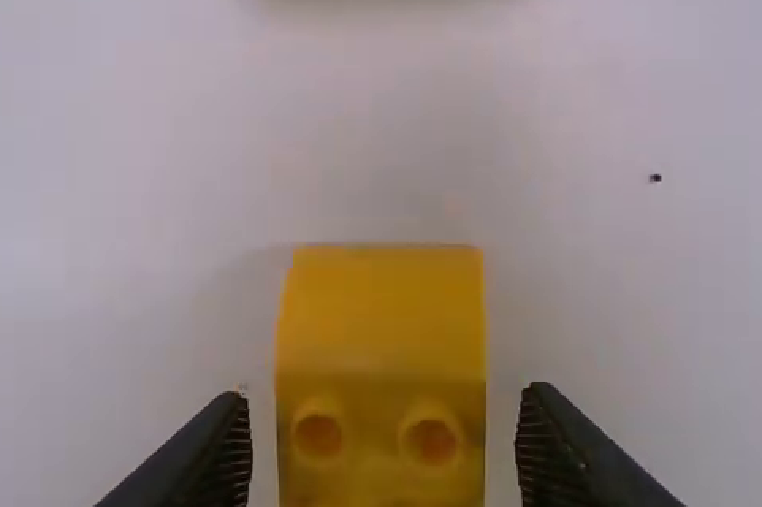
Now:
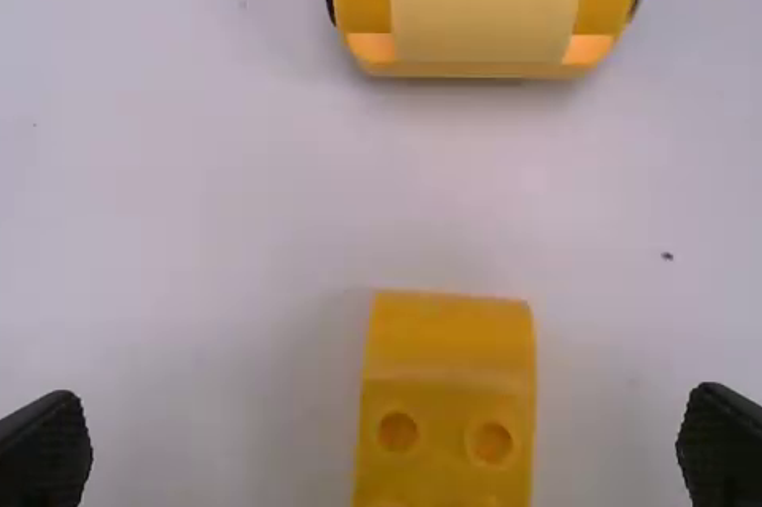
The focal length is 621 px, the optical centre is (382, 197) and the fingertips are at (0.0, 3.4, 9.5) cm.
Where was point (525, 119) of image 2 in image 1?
[469, 10]
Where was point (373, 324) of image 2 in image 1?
[285, 303]
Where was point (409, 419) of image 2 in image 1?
[332, 419]
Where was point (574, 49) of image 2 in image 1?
out of view
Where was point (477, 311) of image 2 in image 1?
[413, 272]
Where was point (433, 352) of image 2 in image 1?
[356, 336]
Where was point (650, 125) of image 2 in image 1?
[631, 6]
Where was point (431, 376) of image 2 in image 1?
[354, 368]
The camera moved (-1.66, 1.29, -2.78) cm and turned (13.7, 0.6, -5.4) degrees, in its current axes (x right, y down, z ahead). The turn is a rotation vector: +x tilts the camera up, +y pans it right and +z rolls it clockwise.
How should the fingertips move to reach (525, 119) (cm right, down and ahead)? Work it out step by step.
Match in image 1: (469, 10)
Lens distortion: small
Without the rotation = (469, 10) rotated by (-13.7, -0.6, 5.4) degrees = (469, 172)
Shift in x = 469 - 525 = -56 px
Pixels from centre = 469 - 382 = 87 px
Depth = (focal length * move right - pixels from centre * move ahead) / shift = (621 * (-1.66) - 87 * (-2.78)) / (-56) = (-1030.86 - (-241.86)) / (-56) = -789 / (-56) = 14.1 cm
Right of the camera = (x - centre x) * depth / focal length = (525 - 382) * 14.1 / 621 = 3.2 cm
Down from the camera = (y - centre y) * depth / focal length = (119 - 197) * 14.1 / 621 = -1.8 cm
Offset = (right, down, depth) - fingertips = (3.2, -1.8, 14.1) - (0.0, 3.4, 9.5) = (3.2, -5.2, 4.6) cm
Between the fingers? no
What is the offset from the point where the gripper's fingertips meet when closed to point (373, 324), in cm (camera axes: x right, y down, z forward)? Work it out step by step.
Match in image 1: (285, 303)
Lens distortion: small
Without the rotation = (285, 303) rotated by (-13.7, -0.6, 5.4) degrees = (253, 455)
Shift in y = 455 - 324 = 131 px
Pixels from centre = 455 - 197 = 258 px
Depth = (focal length * move down - pixels from centre * move ahead) / shift = (621 * 1.29 - 258 * (-2.78)) / 131 = (801.09 - (-717.24)) / 131 = 1518.33 / 131 = 11.6 cm
Right of the camera = (x - centre x) * depth / focal length = (373 - 382) * 11.6 / 621 = -0.2 cm
Down from the camera = (y - centre y) * depth / focal length = (324 - 197) * 11.6 / 621 = 2.4 cm
Offset = (right, down, depth) - fingertips = (-0.2, 2.4, 11.6) - (0.0, 3.4, 9.5) = (-0.2, -1.0, 2.1) cm
Between the fingers? no
